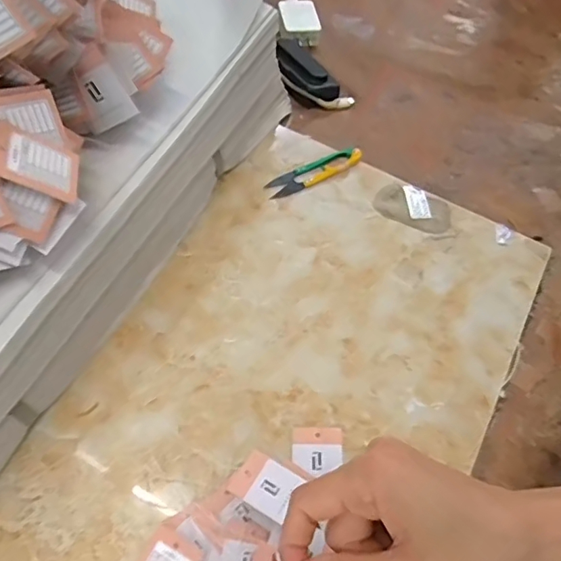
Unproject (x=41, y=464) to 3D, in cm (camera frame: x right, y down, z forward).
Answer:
(-17.6, 13.6, 38.5)

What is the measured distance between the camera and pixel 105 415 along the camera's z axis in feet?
1.320

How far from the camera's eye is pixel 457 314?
457 mm

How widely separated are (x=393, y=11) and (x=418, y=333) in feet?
1.556

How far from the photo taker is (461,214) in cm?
51.0

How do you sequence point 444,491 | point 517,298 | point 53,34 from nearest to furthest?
1. point 444,491
2. point 53,34
3. point 517,298

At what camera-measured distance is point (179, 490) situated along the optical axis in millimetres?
377

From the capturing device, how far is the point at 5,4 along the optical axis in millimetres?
272

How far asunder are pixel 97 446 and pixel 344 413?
0.190m

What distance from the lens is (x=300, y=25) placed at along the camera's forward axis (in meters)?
0.634

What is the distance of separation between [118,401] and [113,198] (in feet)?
0.516

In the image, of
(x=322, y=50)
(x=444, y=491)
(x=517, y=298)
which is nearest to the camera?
(x=444, y=491)

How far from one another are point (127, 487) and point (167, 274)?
180mm

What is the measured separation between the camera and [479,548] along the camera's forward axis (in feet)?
0.736

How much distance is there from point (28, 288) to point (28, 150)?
8.9 centimetres

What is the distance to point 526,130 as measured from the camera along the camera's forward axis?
0.580m

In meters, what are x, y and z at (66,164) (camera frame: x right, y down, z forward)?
(-0.131, -0.071, 0.320)

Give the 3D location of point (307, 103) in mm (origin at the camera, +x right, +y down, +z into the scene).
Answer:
(30, -194, 572)

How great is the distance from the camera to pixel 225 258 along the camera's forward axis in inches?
18.68

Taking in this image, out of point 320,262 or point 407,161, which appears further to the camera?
point 407,161

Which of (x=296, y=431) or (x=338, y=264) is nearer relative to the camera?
(x=296, y=431)

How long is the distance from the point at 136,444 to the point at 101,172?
0.663ft

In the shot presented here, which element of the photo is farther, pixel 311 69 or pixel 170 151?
pixel 311 69
